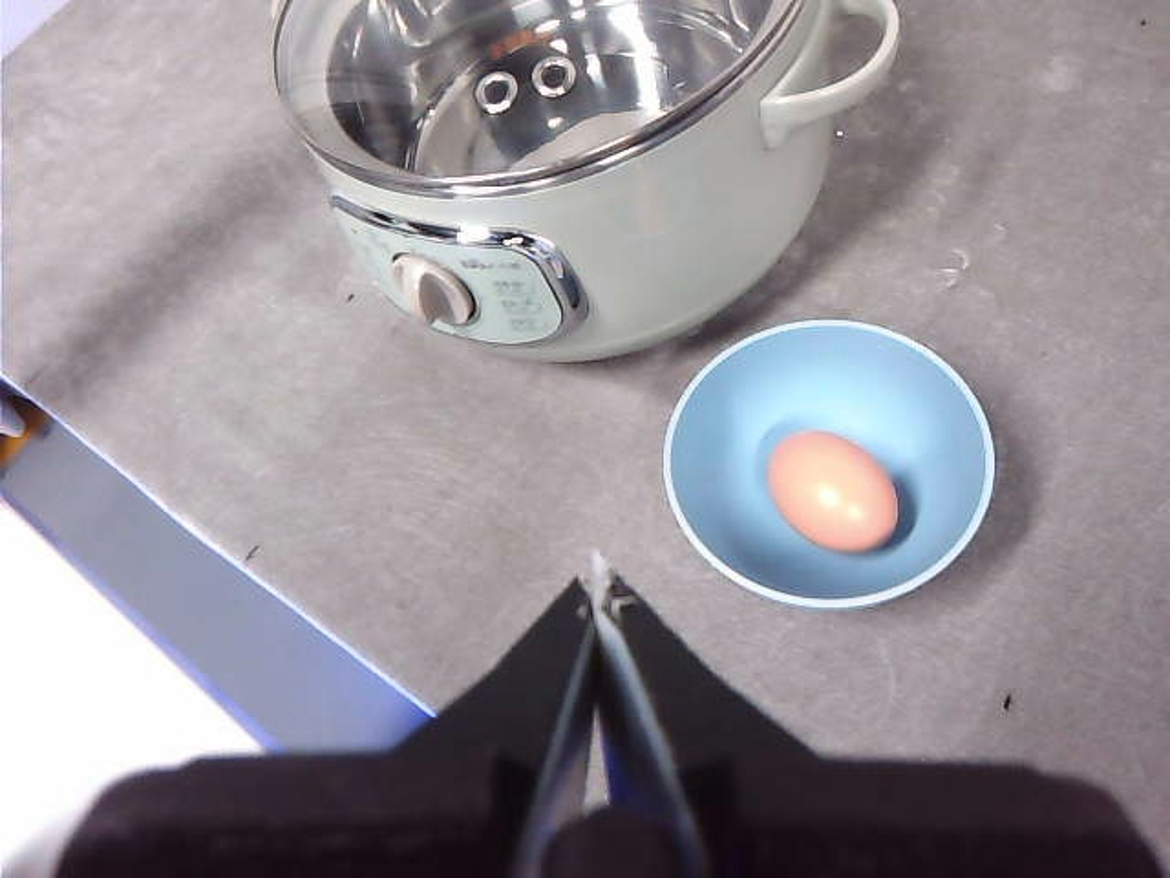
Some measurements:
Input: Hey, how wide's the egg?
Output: 57 millimetres
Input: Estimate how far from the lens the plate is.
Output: 352 millimetres
